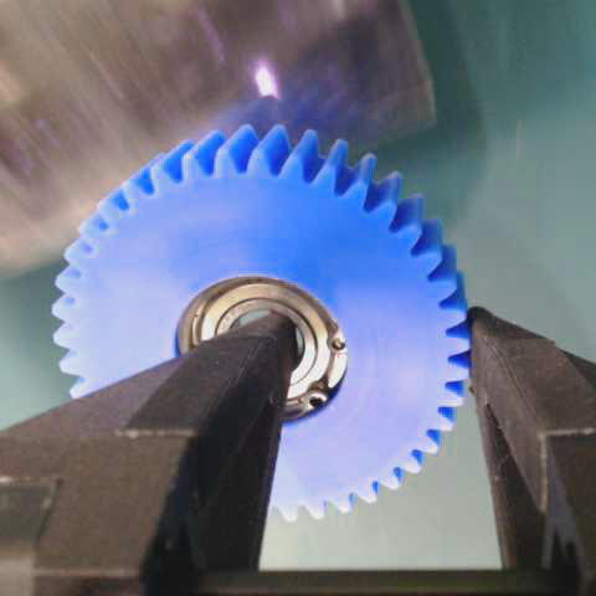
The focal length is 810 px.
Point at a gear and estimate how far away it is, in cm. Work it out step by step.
Location: (241, 220)
Edge pixels: (99, 205), (453, 408)
Size in the image = sqrt((453 - 99)^2 + (408 - 205)^2) = 408 px
Physical size: about 7.9 cm
Distance from the camera = focal length * physical size / size in the image = 810 * 7.9 / 408 = 15.7 cm
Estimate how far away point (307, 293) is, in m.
0.159
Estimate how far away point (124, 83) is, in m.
0.199
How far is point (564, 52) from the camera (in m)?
0.216
